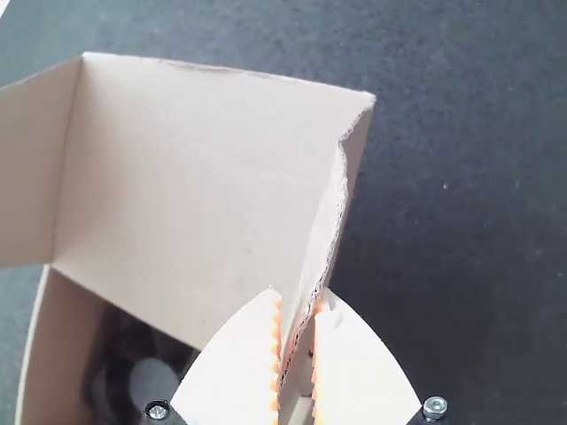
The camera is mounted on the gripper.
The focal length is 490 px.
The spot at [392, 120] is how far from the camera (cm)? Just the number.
30.2
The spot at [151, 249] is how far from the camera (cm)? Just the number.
22.2
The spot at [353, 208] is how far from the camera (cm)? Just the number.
29.9
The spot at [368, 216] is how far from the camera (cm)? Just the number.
29.5
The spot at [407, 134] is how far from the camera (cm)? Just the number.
29.7
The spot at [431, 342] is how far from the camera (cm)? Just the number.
26.8
